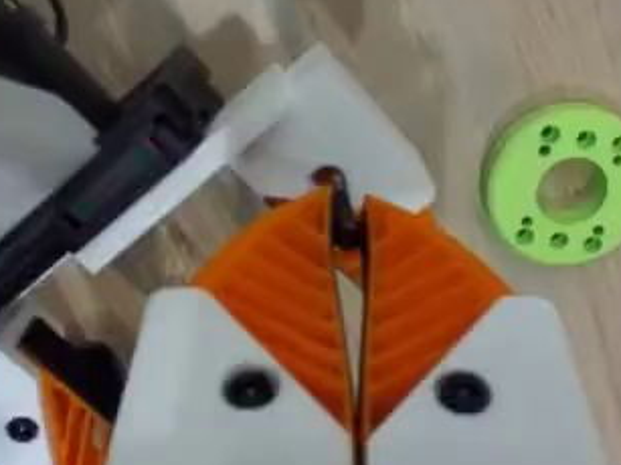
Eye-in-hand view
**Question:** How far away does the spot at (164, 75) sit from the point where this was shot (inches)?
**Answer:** 7.9 inches

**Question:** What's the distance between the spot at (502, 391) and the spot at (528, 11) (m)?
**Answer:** 0.283 metres

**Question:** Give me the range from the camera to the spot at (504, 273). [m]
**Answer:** 0.421 metres

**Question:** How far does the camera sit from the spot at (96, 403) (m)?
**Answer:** 0.259 metres

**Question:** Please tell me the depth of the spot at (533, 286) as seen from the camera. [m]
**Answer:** 0.424 metres

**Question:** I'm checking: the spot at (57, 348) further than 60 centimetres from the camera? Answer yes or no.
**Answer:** no

